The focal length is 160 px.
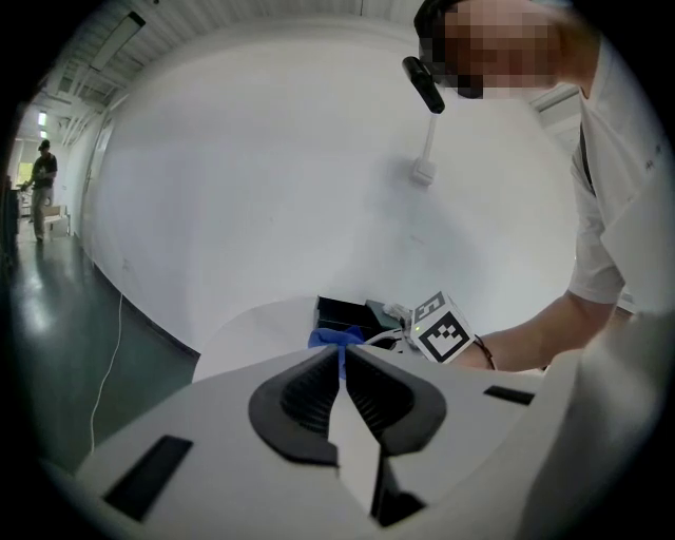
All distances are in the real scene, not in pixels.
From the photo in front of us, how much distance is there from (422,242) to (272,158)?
2.259 ft

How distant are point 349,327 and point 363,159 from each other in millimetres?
583

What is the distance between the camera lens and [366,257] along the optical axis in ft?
2.002

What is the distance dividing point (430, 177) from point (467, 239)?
1.073 feet

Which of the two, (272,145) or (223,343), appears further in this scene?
(272,145)

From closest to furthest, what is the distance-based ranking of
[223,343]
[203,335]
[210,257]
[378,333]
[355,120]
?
[223,343], [378,333], [355,120], [210,257], [203,335]

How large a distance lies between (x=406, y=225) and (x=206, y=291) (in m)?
0.967

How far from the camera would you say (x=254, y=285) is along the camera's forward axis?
640 mm

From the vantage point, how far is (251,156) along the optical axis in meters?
0.533

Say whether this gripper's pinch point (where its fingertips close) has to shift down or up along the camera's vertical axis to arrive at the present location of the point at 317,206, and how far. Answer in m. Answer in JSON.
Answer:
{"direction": "up", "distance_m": 0.283}

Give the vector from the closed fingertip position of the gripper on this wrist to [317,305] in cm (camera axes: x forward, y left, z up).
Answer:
(32.8, 6.5, -5.4)

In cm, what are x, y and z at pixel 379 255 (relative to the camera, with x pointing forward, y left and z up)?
(60.8, -15.9, 4.4)

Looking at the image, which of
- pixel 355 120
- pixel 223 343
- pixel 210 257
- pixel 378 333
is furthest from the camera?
pixel 210 257

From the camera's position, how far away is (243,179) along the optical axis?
1.813 feet

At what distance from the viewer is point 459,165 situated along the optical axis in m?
0.527

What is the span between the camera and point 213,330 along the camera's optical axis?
2.280 ft

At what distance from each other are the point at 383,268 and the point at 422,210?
0.928ft

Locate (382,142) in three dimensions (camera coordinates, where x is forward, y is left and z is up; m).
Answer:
(0.520, -0.172, 0.488)

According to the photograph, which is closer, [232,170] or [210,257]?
[232,170]

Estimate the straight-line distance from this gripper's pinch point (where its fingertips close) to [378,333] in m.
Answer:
0.275

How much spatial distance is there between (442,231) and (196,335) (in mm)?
1389

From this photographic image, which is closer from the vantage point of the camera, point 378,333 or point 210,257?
point 378,333

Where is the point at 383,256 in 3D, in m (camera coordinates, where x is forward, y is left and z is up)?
(0.609, -0.176, 0.040)

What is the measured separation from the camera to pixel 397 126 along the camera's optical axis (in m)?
0.502

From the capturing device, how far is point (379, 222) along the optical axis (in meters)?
0.583

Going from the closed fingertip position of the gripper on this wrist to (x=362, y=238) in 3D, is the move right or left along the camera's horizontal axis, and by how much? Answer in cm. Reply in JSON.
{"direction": "right", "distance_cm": 8.3}

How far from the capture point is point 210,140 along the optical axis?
20.02 inches
